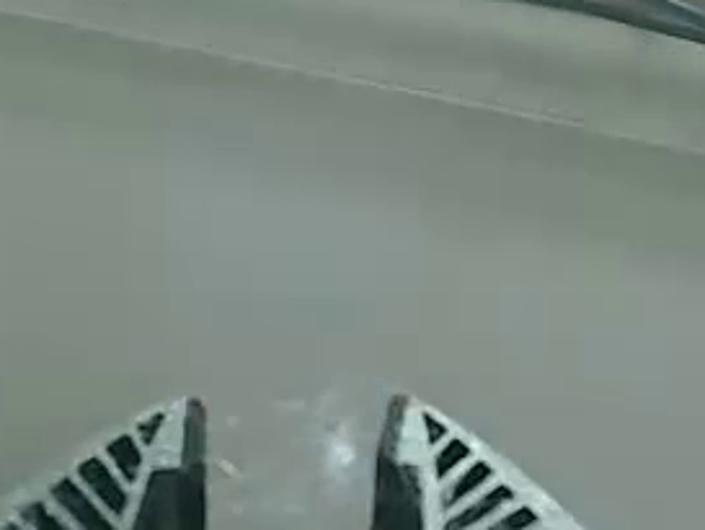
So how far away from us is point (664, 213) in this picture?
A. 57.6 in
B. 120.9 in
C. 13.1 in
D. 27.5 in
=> C. 13.1 in
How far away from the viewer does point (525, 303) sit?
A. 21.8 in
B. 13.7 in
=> B. 13.7 in
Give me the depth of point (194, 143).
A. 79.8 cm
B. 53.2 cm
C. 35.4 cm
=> C. 35.4 cm
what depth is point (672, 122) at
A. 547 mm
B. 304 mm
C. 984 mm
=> B. 304 mm
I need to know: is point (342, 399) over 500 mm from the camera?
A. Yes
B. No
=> B. No
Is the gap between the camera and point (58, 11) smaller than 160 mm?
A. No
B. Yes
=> A. No
